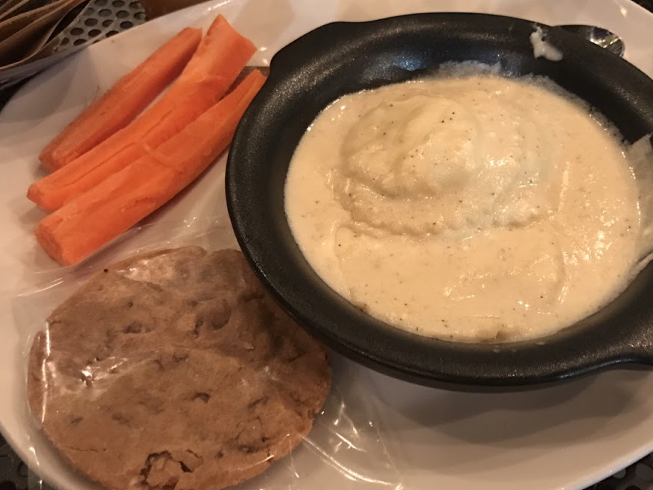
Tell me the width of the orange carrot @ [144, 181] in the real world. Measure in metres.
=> 0.017
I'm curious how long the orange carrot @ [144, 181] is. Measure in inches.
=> 3.6
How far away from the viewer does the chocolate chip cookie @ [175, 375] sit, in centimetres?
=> 29.7
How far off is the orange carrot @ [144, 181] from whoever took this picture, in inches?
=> 13.8
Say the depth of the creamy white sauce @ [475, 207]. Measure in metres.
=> 0.321
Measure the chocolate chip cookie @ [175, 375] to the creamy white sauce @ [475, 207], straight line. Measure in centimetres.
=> 10.1
